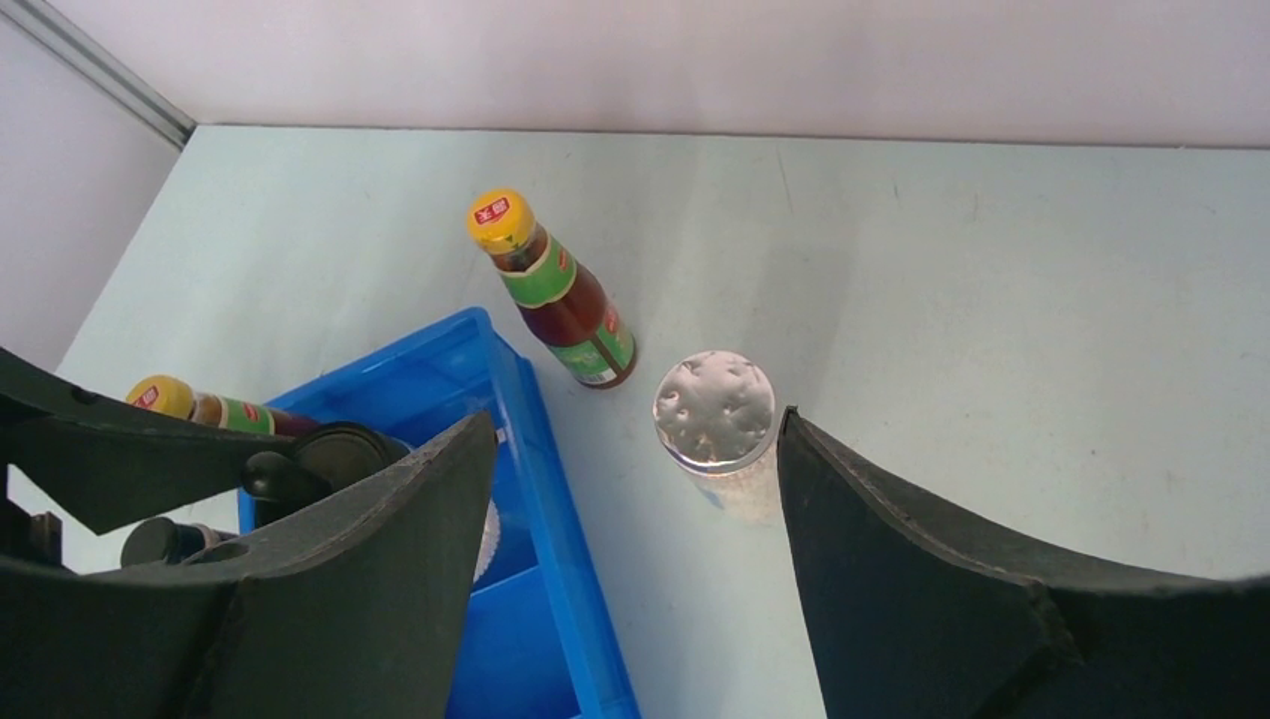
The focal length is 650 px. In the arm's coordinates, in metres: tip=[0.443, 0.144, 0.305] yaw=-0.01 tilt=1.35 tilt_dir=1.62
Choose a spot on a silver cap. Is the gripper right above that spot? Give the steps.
Silver cap: at (716, 412)
Going straight down, the gripper lands at: (759, 579)
Gap right in the picture: about 0.000 m
Gap up in the picture: about 0.055 m
Picture right, in the arm's axes = (cos(yaw), sin(yaw)) = (cos(-0.01), sin(-0.01)) = (1.000, -0.010)
Picture up, in the arm's axes = (-sin(yaw), cos(yaw)) = (0.010, 1.000)
Move = gap right * picture right + gap up * picture up = 0.000 * (1.000, -0.010) + 0.055 * (0.010, 1.000) = (0.001, 0.055) m
Target = tip + move = (0.443, 0.144) + (0.001, 0.055) = (0.444, 0.199) m
Distance to move = sqrt(0.001^2 + 0.055^2) = 0.055 m
Lined up (within 0.02 m)? 0.055 >= 0.02, so no
